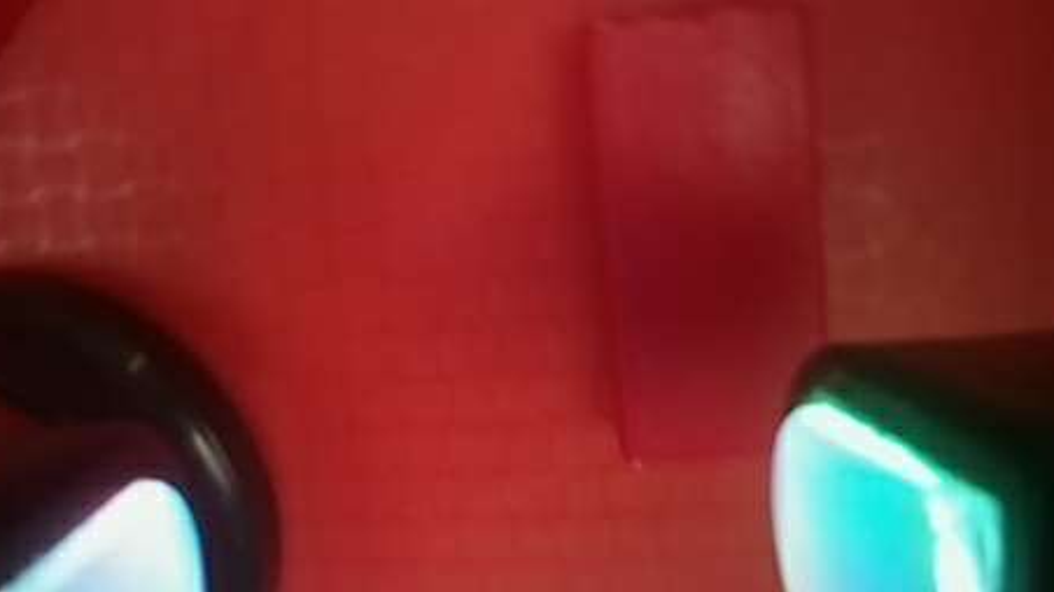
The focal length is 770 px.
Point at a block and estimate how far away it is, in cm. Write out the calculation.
Position in the image: (705, 224)
Endpoints: (689, 17), (733, 455)
Apparent size = sqrt((733 - 689)^2 + (455 - 17)^2) = 440 px
Actual size ≈ 6.0 cm
Distance from the camera = focal length * actual size / apparent size = 770 * 6.0 / 440 = 10.5 cm
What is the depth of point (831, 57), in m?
0.11
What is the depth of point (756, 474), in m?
0.12
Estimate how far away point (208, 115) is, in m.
0.12
